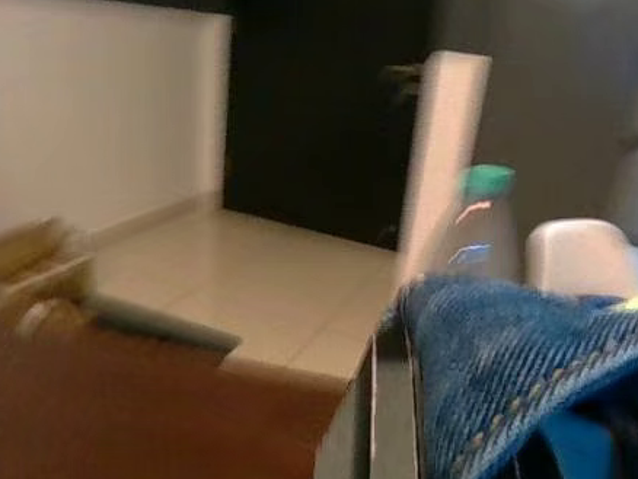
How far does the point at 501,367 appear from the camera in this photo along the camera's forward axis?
68 millimetres

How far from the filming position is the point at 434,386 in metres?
0.07

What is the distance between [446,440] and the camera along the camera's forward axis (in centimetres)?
6.5

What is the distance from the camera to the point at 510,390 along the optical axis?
2.53 inches

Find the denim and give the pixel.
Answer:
[611, 398]

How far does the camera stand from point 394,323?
9.9 centimetres

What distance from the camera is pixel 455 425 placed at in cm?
6.5

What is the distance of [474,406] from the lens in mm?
65
